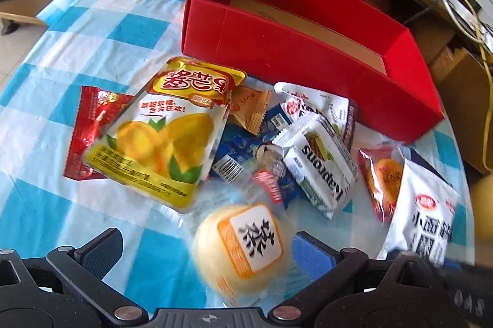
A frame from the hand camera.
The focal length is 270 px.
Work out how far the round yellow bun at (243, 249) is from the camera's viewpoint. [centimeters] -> About 13.7 centimeters
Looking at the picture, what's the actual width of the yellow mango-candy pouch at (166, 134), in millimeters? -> About 68 millimeters
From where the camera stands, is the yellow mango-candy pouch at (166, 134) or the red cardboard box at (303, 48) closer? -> The yellow mango-candy pouch
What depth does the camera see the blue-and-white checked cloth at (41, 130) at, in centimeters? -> About 18.9 centimeters
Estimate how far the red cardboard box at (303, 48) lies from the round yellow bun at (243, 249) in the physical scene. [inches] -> About 6.9 inches
